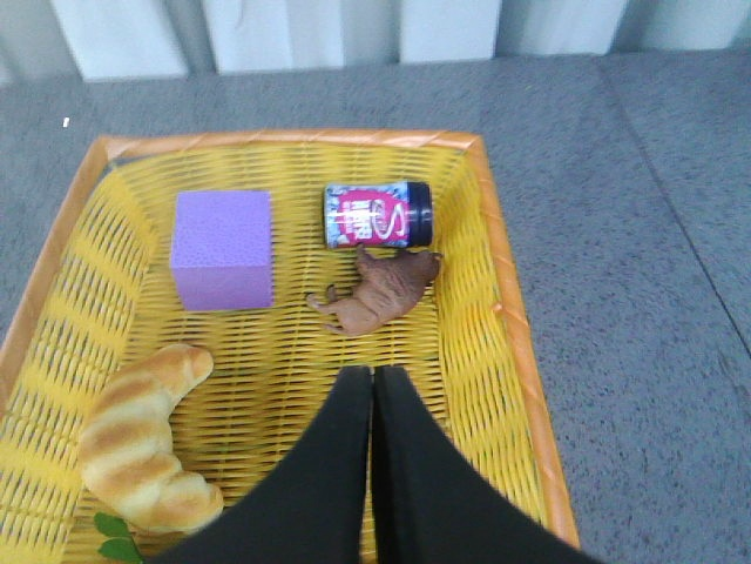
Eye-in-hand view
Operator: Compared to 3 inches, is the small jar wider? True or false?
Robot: False
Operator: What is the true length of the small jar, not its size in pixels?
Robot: 3.0 inches
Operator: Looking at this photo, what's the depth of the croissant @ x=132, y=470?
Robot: 12.1 inches
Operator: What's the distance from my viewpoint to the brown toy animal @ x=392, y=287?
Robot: 15.3 inches
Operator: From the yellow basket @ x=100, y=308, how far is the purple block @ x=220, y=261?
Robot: 3.5 inches
